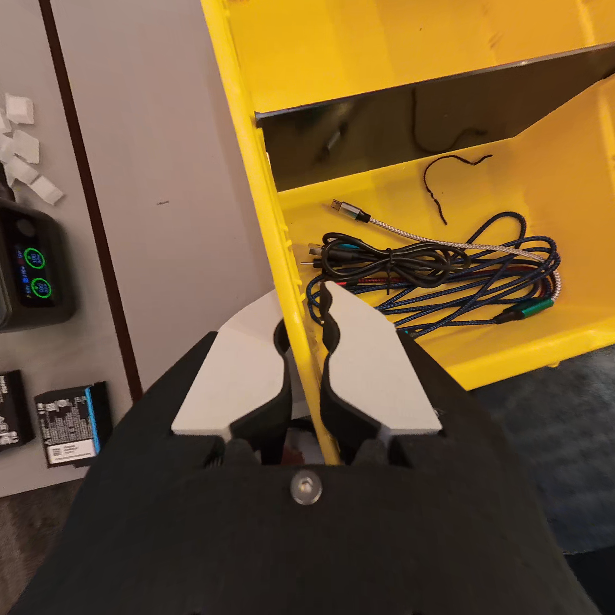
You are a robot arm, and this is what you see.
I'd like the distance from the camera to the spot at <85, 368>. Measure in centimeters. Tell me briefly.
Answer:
The depth of the spot at <85, 368> is 18.6 cm.
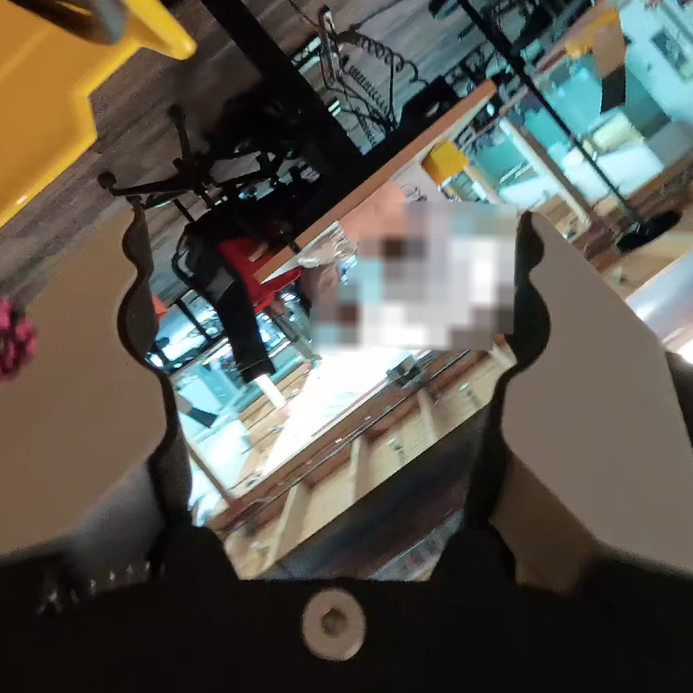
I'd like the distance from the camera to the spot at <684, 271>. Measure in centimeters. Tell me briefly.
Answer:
The depth of the spot at <684, 271> is 371.0 cm.
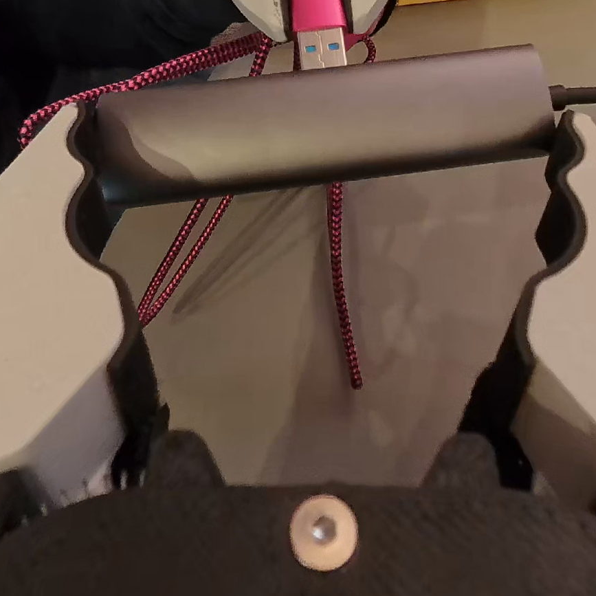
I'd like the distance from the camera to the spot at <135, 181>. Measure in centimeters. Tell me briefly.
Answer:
The depth of the spot at <135, 181> is 12.9 cm.
